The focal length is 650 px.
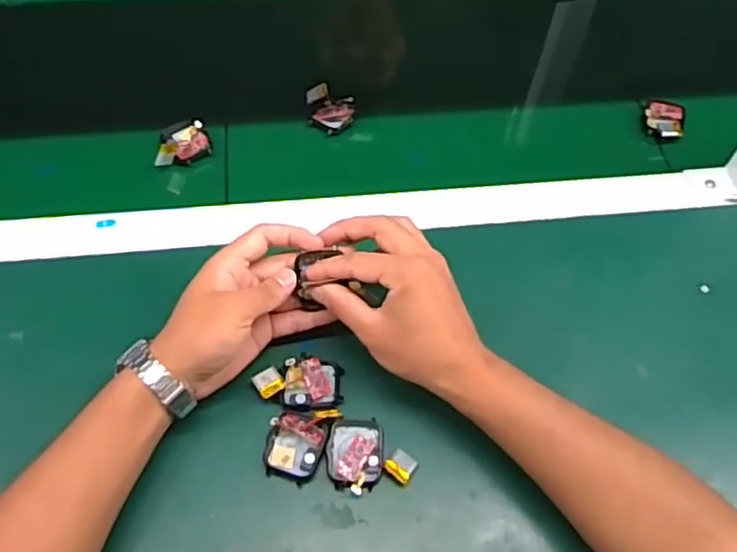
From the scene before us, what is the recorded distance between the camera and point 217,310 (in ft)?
1.364

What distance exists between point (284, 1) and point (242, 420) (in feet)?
3.176

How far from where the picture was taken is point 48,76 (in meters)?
1.216

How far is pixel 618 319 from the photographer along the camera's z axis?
519 mm

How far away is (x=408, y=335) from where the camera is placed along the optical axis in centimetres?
41.5

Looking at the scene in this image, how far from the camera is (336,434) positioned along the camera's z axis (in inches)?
17.84

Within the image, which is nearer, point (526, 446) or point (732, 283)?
point (526, 446)

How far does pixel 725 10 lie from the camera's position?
868mm

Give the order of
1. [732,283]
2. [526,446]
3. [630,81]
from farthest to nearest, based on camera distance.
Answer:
[630,81]
[732,283]
[526,446]

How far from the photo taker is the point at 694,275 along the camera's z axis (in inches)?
21.17

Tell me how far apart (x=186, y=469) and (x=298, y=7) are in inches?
39.35

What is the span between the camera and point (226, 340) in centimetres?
41.5

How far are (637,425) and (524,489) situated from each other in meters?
0.116

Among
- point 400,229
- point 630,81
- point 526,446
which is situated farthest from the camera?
point 630,81

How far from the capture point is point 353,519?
0.431 meters

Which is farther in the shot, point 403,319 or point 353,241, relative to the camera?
point 353,241

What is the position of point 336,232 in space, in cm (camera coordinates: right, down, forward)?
(-2.3, -3.0, 45.9)

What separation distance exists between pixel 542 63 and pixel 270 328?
0.704 meters

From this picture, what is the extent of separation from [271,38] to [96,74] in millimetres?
338

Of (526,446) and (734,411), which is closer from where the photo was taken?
(526,446)

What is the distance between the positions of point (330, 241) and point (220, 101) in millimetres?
910

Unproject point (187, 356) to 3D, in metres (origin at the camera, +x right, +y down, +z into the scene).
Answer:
(-0.115, 0.051, 0.412)

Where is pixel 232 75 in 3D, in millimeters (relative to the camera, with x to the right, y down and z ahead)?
(-264, -388, 1261)
